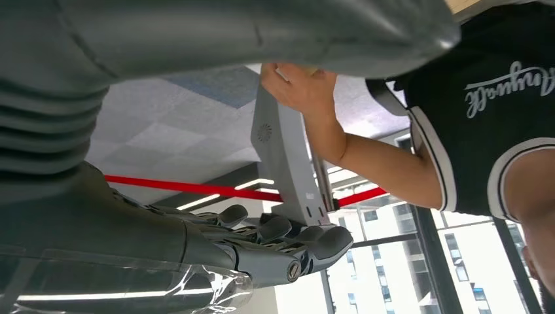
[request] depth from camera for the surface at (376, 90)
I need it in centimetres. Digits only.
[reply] 89.1
